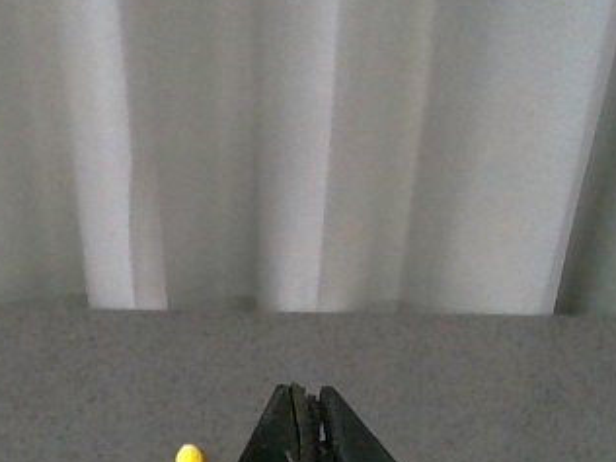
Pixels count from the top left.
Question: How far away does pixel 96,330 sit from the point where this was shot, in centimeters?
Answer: About 59.4cm

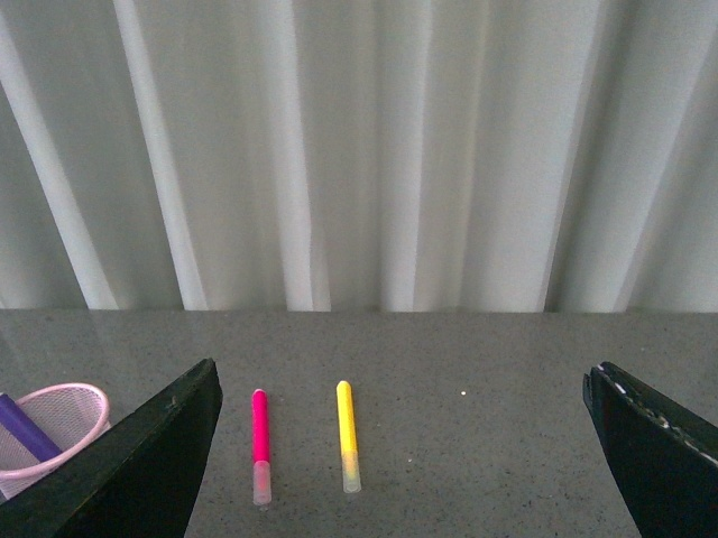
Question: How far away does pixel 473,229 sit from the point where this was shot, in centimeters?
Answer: About 63.6cm

